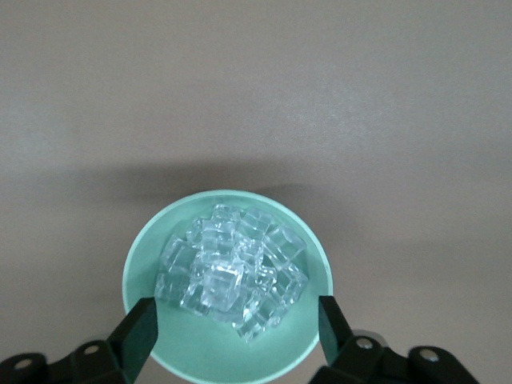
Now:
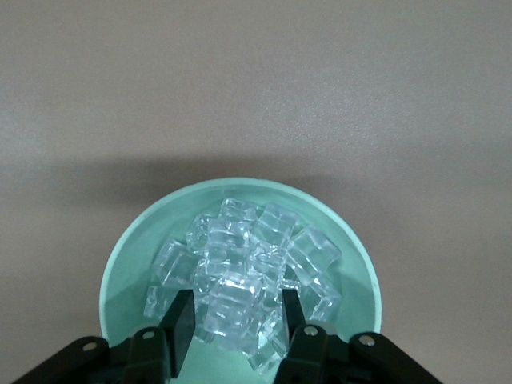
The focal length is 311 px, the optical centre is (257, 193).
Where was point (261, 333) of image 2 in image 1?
[247, 309]
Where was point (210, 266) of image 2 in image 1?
[205, 256]
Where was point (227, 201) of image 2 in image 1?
[217, 206]
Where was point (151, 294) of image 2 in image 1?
[160, 280]
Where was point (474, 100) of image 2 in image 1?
[412, 123]
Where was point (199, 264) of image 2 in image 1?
[196, 255]
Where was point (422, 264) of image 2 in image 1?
[375, 253]
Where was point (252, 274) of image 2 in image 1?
[237, 262]
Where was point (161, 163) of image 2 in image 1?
[165, 177]
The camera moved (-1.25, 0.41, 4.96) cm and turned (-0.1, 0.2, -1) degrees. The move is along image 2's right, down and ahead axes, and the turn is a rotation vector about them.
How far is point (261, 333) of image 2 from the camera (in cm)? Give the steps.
Match in image 1: (247, 309)
Lens distortion: small
Corrected for the turn = (247, 309) rotated by (0.1, -0.2, 1) degrees = (244, 308)
Shift in y = 308 - 333 = -25 px
Pixels from centre = 308 - 193 = 115 px
Depth = (focal length × move down - pixels from centre × move ahead) / shift = (311 × 0.41 - 115 × 4.96) / (-25) = (127.51 - 570.4) / (-25) = -442.89 / (-25) = 17.7 cm
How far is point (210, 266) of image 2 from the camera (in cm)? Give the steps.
Match in image 1: (205, 256)
Lens distortion: small
Corrected for the turn = (205, 256) rotated by (0.1, -0.2, 1) degrees = (203, 255)
Shift in y = 255 - 266 = -11 px
Pixels from centre = 255 - 193 = 62 px
Depth = (focal length × move down - pixels from centre × move ahead) / shift = (311 × 0.41 - 62 × 4.96) / (-11) = (127.51 - 307.52) / (-11) = -180.01 / (-11) = 16.4 cm
